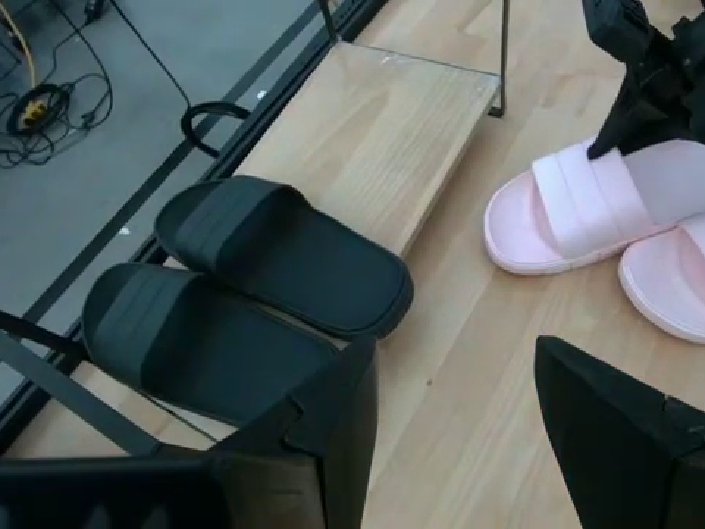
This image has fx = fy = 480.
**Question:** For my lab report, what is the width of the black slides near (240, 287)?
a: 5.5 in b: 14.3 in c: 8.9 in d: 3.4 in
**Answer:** d

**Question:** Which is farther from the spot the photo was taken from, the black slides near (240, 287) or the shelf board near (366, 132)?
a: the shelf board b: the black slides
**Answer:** a

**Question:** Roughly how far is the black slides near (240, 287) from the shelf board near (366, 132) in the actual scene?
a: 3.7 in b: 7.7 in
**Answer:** b

